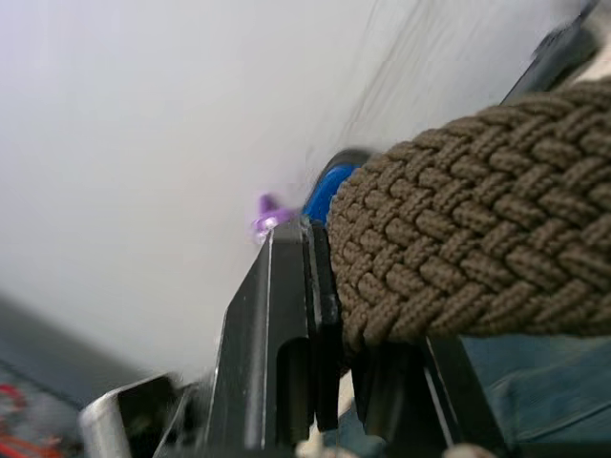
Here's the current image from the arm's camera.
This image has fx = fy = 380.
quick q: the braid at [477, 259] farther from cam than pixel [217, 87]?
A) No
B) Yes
A
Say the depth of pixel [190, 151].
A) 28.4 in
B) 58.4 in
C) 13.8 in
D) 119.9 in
A
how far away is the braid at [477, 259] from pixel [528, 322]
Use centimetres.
1.2 cm
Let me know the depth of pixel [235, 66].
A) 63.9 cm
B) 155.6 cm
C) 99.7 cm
A
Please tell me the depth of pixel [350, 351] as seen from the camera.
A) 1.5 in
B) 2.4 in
B
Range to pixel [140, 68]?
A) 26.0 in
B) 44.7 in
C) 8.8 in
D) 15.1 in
A
